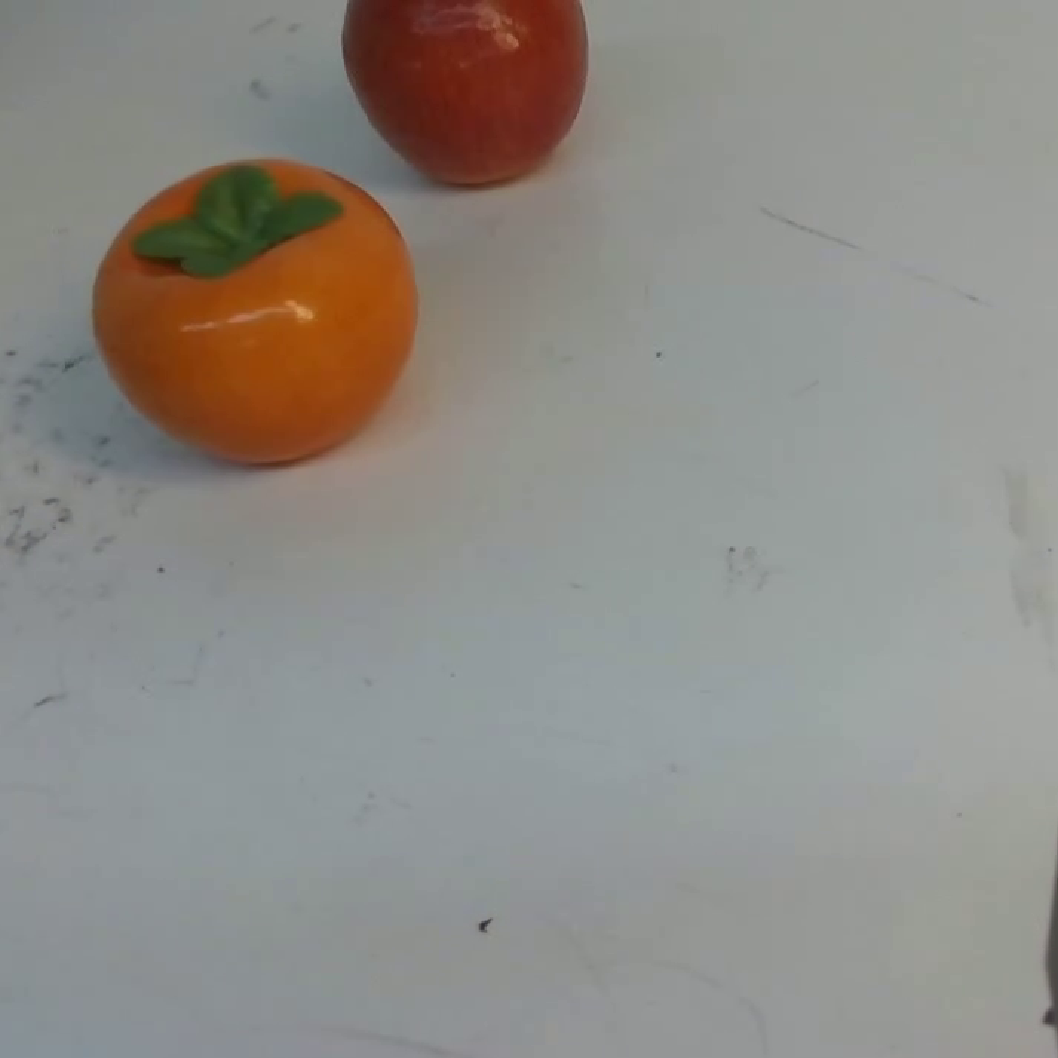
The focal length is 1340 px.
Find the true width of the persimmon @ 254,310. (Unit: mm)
approximately 80mm
